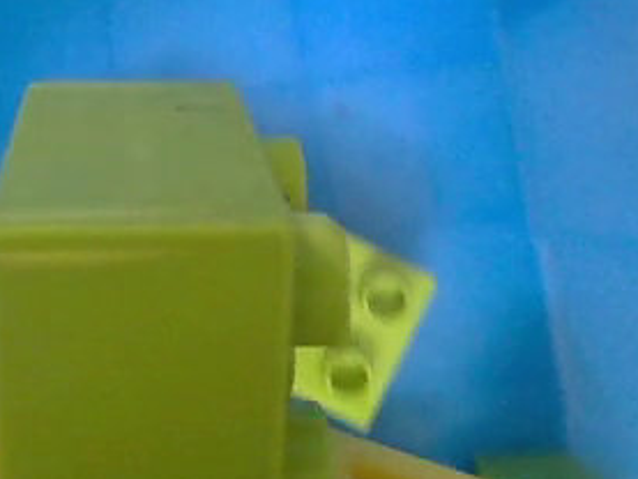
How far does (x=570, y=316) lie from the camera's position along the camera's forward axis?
7.48 inches

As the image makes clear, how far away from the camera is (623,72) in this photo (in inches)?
5.87

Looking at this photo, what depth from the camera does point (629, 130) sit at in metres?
0.151

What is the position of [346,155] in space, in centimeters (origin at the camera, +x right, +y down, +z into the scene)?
(0.6, -1.8, 19.7)

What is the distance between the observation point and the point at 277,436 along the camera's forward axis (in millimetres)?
65

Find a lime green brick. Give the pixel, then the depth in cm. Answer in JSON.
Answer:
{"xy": [127, 328], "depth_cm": 5.9}

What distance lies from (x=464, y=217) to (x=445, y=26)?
0.134 ft

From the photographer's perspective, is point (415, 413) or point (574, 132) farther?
point (415, 413)

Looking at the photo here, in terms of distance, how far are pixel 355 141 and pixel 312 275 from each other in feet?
0.421

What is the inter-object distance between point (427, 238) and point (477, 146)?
0.87 inches

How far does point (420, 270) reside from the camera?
0.199 metres

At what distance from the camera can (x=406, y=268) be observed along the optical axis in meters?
0.180

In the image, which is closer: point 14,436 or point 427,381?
point 14,436

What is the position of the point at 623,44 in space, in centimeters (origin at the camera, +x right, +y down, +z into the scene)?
(4.6, -3.0, 14.7)

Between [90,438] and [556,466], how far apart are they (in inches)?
5.92

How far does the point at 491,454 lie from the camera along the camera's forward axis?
20.2cm

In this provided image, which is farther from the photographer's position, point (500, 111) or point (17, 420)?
point (500, 111)

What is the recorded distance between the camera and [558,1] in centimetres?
16.6
